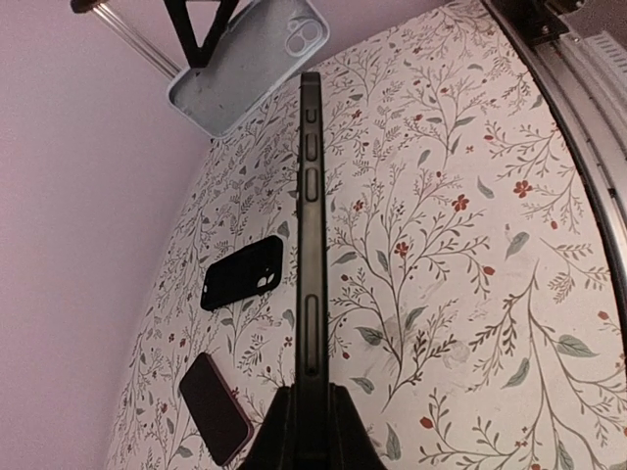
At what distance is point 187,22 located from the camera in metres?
0.208

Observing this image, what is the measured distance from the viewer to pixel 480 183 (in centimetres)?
29.6

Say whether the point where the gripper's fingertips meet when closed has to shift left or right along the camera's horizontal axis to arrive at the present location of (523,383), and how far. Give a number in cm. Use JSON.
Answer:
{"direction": "right", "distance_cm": 15.2}

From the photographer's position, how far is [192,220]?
65.6cm

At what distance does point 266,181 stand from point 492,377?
437 mm

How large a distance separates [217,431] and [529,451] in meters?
0.313

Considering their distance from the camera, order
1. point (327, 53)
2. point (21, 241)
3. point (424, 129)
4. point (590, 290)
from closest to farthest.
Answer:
1. point (590, 290)
2. point (424, 129)
3. point (21, 241)
4. point (327, 53)

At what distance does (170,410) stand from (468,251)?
1.421 feet

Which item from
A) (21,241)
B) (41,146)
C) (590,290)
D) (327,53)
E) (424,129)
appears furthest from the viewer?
(327,53)

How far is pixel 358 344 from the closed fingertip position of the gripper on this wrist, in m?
0.210

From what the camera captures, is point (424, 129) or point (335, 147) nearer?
point (424, 129)

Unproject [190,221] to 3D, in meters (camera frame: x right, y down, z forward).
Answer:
(-0.246, -0.018, 0.657)

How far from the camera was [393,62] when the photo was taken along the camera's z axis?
1.656 feet

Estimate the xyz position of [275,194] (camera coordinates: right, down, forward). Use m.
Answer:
(-0.053, -0.055, 0.506)

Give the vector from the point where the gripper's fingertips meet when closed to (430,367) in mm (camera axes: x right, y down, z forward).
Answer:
(96, 58, 146)

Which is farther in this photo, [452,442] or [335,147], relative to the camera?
[335,147]

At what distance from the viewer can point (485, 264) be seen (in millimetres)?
254

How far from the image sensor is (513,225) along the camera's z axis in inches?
9.96

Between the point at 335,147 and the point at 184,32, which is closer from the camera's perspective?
the point at 184,32

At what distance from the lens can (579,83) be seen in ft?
0.854

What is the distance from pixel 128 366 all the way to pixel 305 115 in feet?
2.043

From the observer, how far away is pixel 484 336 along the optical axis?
22.6 centimetres

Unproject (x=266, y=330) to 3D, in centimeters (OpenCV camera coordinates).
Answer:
(-5.0, 11.5, 37.2)

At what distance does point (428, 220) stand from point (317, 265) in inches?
10.16

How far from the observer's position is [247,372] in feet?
1.166

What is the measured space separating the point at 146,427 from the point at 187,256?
31.4cm

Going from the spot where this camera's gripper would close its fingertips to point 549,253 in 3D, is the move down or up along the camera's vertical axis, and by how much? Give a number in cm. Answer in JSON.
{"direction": "up", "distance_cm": 3.4}
